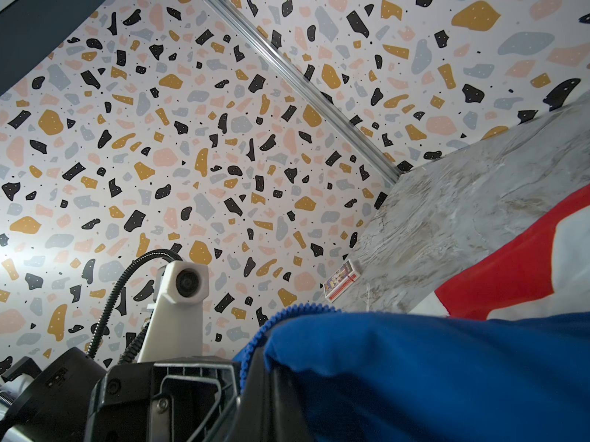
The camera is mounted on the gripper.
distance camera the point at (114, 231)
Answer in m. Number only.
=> 0.586
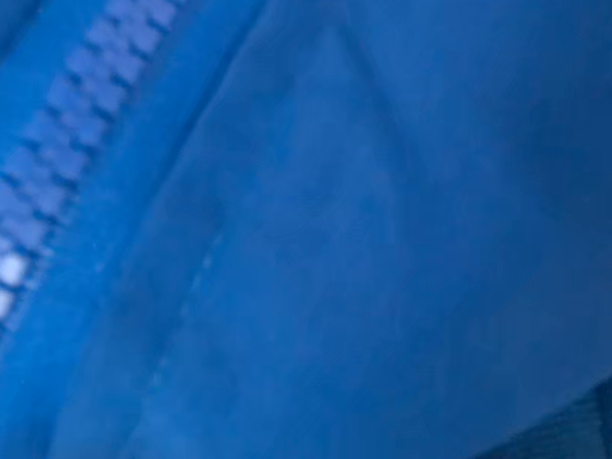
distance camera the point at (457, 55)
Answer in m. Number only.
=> 0.077
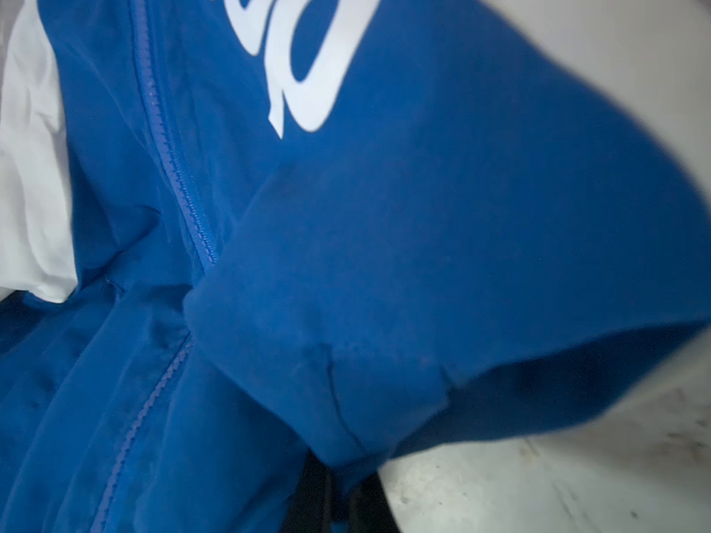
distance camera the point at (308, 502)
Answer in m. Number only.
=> 0.063
